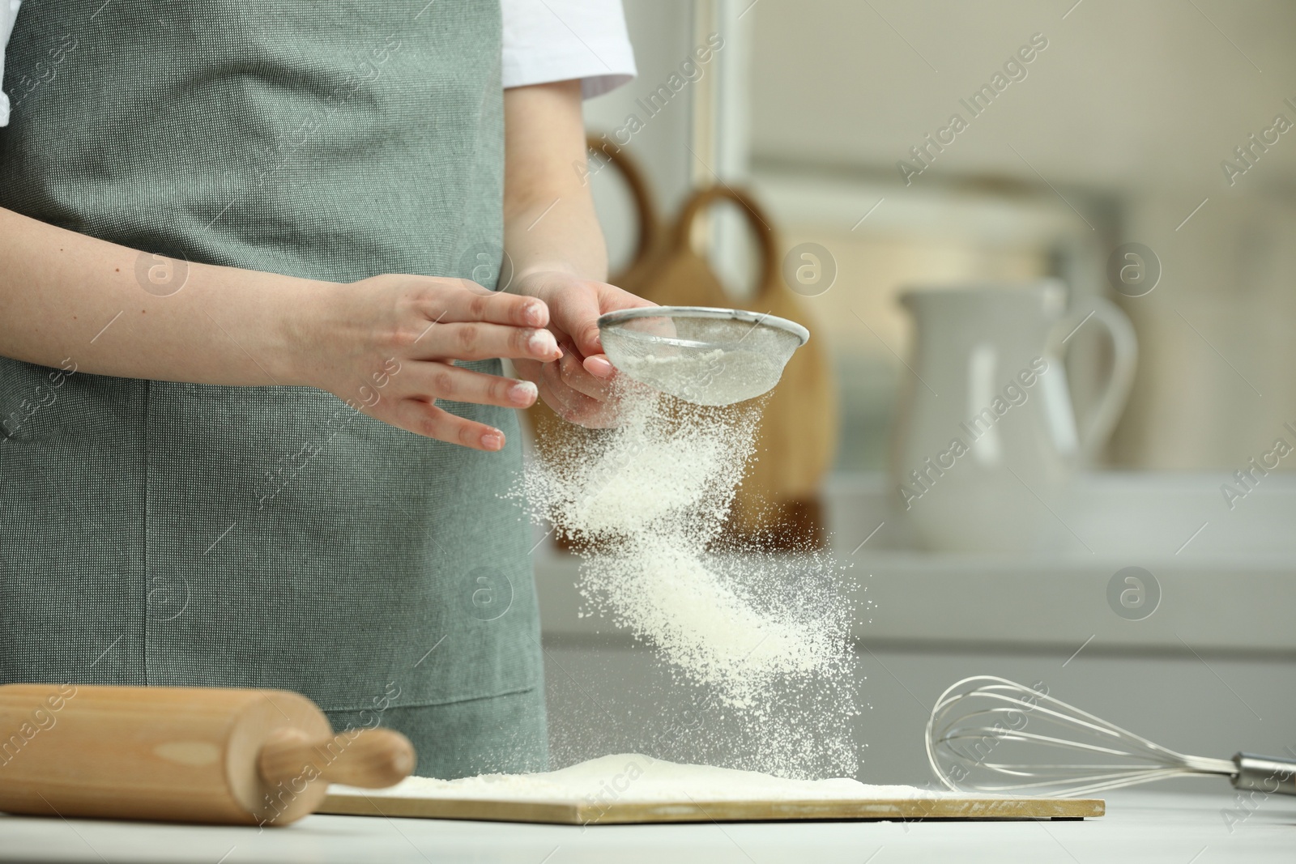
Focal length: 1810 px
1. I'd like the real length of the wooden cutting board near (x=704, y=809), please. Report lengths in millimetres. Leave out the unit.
316
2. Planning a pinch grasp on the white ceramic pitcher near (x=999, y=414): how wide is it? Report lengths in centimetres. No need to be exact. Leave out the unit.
17
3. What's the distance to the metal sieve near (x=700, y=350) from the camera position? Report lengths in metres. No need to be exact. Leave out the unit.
0.82
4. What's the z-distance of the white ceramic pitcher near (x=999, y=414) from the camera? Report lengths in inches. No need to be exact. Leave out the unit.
58
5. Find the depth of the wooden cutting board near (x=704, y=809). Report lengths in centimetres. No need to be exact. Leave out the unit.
73
